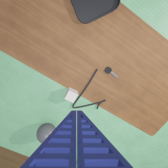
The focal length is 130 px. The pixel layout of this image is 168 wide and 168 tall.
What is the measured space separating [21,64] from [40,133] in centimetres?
21.9

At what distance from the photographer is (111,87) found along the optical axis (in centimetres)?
42.0

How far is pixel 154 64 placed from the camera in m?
0.41

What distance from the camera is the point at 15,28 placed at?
0.34m

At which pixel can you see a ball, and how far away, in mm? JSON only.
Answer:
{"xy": [44, 131], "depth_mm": 385}

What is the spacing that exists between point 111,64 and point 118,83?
0.221ft

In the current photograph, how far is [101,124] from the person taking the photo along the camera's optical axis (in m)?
0.46

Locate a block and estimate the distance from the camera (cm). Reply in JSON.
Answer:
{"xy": [71, 95], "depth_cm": 38.1}

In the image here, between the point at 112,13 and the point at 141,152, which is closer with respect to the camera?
the point at 112,13

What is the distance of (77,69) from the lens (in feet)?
1.28

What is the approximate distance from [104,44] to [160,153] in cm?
49.6

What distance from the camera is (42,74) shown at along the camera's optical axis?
38.7 centimetres

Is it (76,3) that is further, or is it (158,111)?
(158,111)

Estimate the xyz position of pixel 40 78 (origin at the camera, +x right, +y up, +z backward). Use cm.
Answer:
(-13.6, 1.8, -38.9)

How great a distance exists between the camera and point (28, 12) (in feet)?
1.08

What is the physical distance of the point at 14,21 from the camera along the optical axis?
0.33 m

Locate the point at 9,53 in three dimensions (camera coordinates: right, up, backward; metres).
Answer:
(-0.218, 0.089, -0.356)

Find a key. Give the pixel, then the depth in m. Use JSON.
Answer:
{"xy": [110, 71], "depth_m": 0.399}

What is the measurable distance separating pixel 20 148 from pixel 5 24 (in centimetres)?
43.0

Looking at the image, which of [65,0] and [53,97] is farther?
[53,97]
